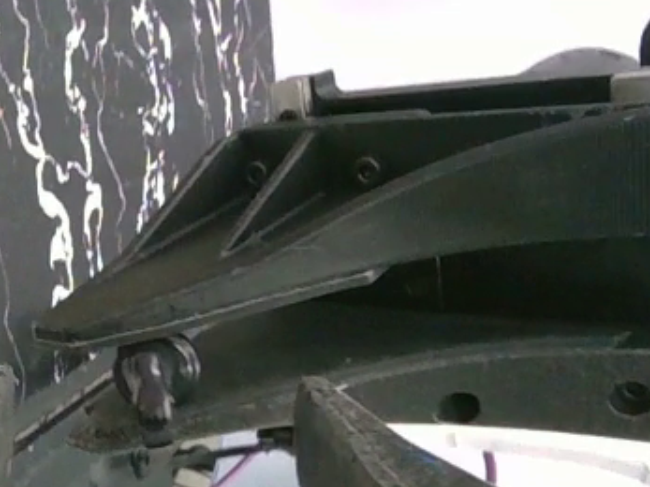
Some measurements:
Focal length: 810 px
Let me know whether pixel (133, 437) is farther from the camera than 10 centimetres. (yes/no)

yes

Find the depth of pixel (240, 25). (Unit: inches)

approx. 28.6 inches

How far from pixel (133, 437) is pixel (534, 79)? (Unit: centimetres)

approx. 11.4 centimetres

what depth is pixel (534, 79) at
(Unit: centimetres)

approx. 18.8 centimetres

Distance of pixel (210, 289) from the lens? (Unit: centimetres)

approx. 15.6 centimetres

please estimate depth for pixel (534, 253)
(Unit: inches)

approx. 7.1 inches

